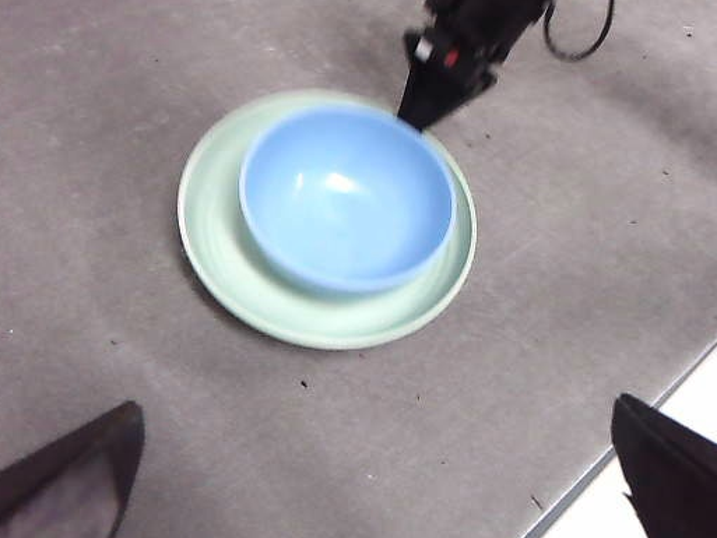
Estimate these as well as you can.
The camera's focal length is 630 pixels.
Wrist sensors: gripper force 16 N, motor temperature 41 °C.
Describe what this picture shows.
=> A blue bowl sits on a pale green plate on a gray surface, with a dark device touching the rim at the top and dark gripper fingers at the lower edges.
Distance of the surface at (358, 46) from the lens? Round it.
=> It's about 0.64 meters away.
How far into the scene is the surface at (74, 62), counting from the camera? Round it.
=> That's 0.57 meters.
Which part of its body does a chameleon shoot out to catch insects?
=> A chameleon shoots out its long, sticky tongue.
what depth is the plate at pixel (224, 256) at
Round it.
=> Roughly 0.44 meters.
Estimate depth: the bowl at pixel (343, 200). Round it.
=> The bowl at pixel (343, 200) sits about 0.48 meters away.
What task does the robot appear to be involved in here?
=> Stacking or unstacking dishes
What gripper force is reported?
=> The reported gripper force is 16 N.
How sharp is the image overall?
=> Somewhat blurry and grainy
